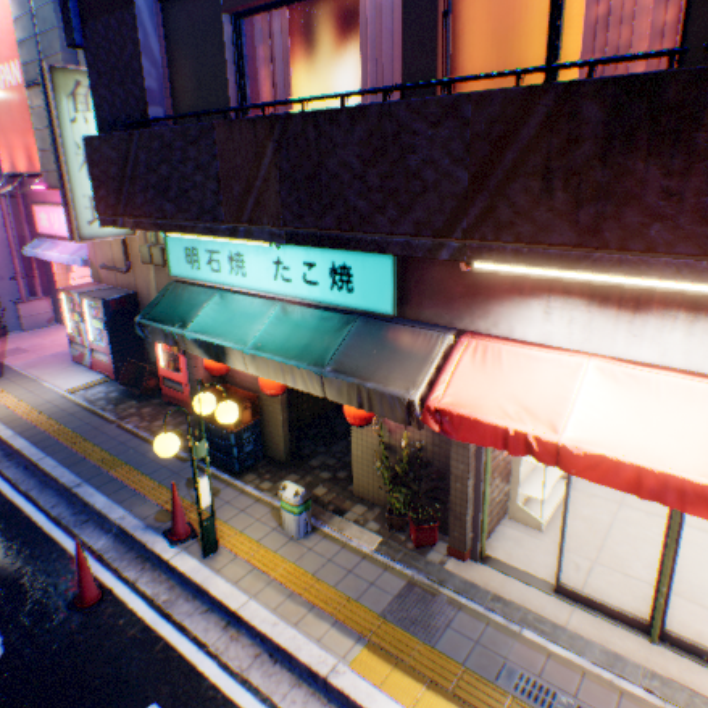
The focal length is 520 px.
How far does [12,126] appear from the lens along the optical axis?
1414cm

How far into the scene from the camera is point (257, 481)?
8.70m

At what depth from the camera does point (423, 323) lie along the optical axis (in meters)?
5.79

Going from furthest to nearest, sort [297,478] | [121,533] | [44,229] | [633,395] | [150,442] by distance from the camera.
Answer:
[44,229] → [150,442] → [297,478] → [121,533] → [633,395]

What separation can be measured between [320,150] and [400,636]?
514cm

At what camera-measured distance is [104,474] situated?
897 centimetres

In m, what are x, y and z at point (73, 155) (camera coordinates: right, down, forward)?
(-5.64, -4.01, 10.17)

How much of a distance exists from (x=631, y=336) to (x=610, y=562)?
377 centimetres

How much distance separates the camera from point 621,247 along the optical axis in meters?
3.28

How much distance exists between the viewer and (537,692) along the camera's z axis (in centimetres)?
522

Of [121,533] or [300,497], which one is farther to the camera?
[121,533]

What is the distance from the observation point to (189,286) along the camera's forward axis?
8.08 metres

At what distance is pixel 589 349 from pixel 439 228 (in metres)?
1.86

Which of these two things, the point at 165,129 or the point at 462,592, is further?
the point at 462,592

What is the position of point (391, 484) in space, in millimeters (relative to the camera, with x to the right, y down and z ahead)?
(493, 1704, 6932)

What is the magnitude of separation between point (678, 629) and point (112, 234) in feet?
38.5

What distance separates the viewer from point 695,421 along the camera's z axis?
160 inches

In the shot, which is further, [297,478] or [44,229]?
[44,229]

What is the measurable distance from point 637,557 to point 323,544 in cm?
411

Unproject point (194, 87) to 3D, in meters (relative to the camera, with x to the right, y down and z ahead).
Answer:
(-2.29, -3.84, 7.21)

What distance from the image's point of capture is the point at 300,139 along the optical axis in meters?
4.63

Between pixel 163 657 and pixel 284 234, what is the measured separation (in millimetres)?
4821

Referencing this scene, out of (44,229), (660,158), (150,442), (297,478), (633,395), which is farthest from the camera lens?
(44,229)
